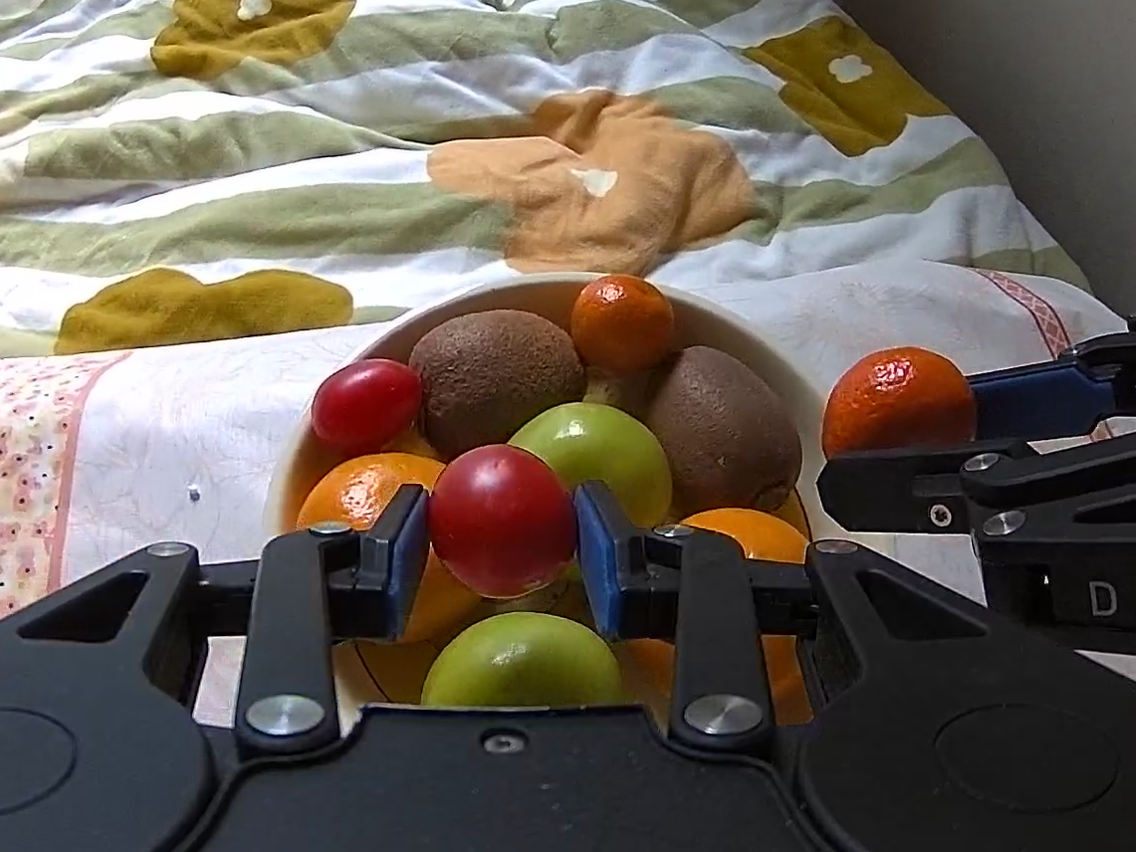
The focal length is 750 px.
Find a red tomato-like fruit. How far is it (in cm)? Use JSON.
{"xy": [502, 520], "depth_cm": 14.6}
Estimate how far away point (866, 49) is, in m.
0.774
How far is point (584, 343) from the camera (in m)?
0.258
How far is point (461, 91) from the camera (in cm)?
70.2
